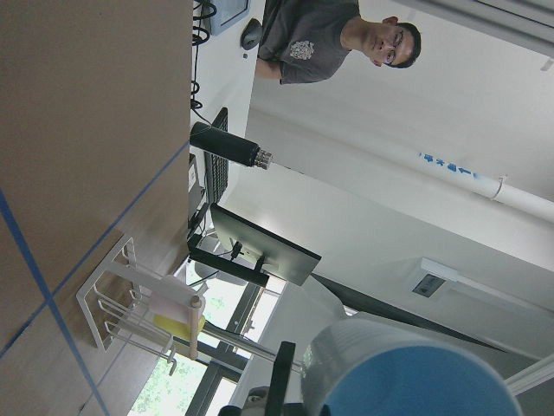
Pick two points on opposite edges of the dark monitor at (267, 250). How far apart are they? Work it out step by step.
Real size ≈ 30.9 cm
Edges: (214, 224), (310, 272)
Apparent size = √((310 − 214)² + (272 − 224)²) = 107 px
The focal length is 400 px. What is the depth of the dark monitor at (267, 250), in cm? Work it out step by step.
Depth = focal length × real size ÷ apparent size = 400 × 30.9 ÷ 107 = 115.5 cm
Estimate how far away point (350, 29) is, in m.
1.654
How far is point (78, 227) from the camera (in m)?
0.548
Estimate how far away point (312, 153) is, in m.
2.553
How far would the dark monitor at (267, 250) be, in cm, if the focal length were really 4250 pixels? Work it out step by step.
Depth = focal length × real size ÷ apparent size = 4250 × 30.9 ÷ 107 = 1227.3 cm
